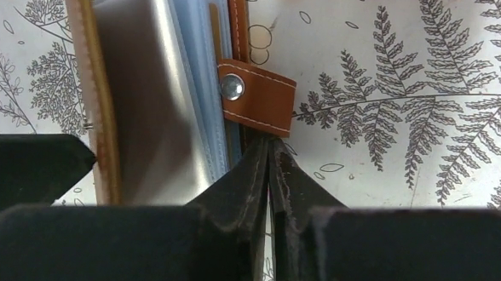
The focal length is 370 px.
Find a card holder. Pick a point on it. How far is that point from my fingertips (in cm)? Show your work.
Where the fingertips would meet: pixel (268, 146), depth ≈ 14.9 cm
Card holder: pixel (172, 83), depth ≈ 12.6 cm
Forward = object depth - fingertip depth = 12.6 - 14.9 = -2.3 cm
Right of the fingertips ≈ -3.2 cm
Down from the fingertips ≈ -2.4 cm
Straight-line distance = √(forward² + right² + down²) = √((-2.3)² + (-3.2)² + (-2.4)²) = 4.6 cm
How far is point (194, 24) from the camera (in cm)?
13.2
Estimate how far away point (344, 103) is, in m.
0.144
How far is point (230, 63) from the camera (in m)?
0.137
